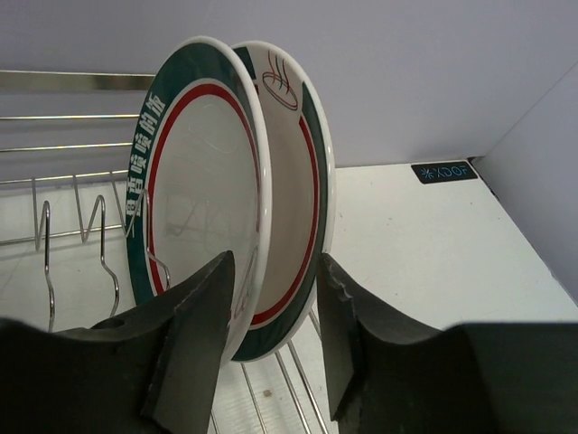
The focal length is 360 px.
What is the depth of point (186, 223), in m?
0.227
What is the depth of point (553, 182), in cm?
47.0
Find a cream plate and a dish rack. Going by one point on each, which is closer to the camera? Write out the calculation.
Cream plate: pixel (298, 130), depth ≈ 17.6 cm
Dish rack: pixel (274, 393), depth ≈ 27.3 cm
Comparison: 17.6 < 27.3
Answer: cream plate
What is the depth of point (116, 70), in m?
0.261
